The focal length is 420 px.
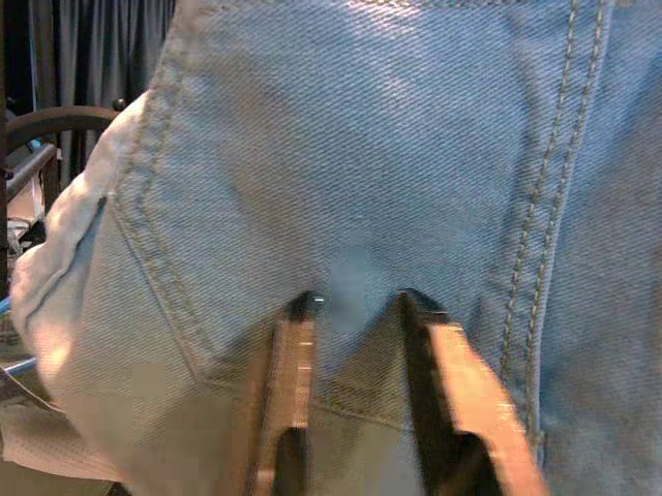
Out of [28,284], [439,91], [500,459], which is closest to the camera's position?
[500,459]

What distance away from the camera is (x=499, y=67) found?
9.0 centimetres

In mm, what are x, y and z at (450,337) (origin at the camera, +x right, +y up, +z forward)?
(22, -18, 80)

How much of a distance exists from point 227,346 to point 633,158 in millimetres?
104

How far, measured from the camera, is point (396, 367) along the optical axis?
10.7cm

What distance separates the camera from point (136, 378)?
111 millimetres

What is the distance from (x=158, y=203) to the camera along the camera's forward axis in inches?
3.99

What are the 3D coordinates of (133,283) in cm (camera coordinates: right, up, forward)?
(-5.0, -0.9, 10.5)

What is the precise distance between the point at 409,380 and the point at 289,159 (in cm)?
5.4

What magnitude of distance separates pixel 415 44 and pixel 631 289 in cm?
7.1

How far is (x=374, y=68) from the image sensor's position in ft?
0.283

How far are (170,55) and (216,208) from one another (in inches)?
1.40

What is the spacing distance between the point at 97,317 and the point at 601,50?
0.440 ft

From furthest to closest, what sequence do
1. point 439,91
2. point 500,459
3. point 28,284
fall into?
point 28,284, point 439,91, point 500,459

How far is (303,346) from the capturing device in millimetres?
80

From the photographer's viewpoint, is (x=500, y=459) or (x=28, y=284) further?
(x=28, y=284)

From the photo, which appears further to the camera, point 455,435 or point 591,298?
point 591,298

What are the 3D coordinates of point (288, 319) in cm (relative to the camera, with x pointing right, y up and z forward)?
(-1.0, -1.6, 9.0)

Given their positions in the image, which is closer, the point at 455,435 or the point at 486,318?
the point at 455,435

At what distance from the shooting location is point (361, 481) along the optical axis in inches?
4.47

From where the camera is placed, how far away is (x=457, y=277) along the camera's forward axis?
103 millimetres

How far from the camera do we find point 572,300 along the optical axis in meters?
0.097
